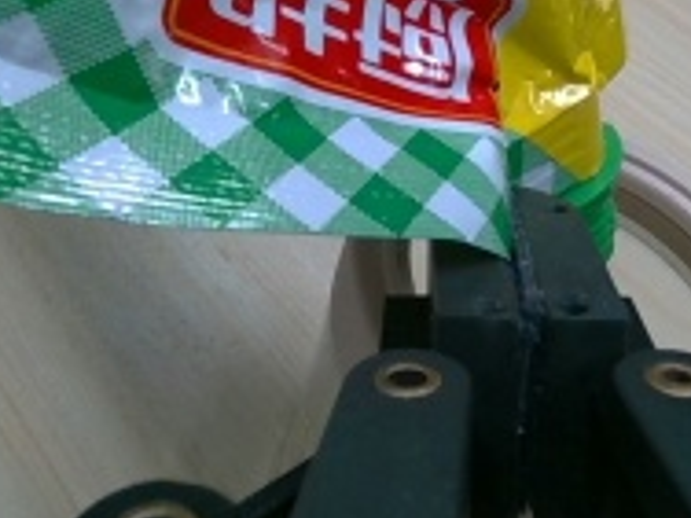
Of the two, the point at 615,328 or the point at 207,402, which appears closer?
the point at 615,328

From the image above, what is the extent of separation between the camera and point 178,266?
231 millimetres

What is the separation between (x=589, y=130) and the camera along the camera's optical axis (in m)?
0.114

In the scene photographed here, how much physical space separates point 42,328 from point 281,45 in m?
0.149

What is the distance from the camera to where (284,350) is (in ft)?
0.721

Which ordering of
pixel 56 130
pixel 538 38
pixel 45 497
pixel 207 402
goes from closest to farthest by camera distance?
pixel 56 130 → pixel 538 38 → pixel 45 497 → pixel 207 402

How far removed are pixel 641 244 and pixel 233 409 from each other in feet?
0.359

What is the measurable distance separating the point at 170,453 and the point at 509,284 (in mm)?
132

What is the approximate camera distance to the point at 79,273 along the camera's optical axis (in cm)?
22.4

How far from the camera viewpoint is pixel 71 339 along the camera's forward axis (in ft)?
0.692

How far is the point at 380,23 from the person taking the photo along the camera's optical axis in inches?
3.55

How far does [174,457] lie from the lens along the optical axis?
196 millimetres

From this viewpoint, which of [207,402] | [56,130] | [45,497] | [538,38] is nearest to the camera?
[56,130]

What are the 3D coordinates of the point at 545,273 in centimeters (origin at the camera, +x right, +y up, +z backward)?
(2.2, -0.2, -8.5)

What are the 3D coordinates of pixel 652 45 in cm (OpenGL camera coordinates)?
(14.6, 10.2, -36.2)

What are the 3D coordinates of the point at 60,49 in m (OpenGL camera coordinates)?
(-0.026, 0.019, -0.075)

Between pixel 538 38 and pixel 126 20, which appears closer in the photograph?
pixel 126 20

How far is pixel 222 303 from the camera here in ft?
0.741

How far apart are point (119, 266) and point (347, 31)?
15.5 centimetres

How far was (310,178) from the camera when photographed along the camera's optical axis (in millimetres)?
85

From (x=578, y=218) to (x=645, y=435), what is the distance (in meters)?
0.040
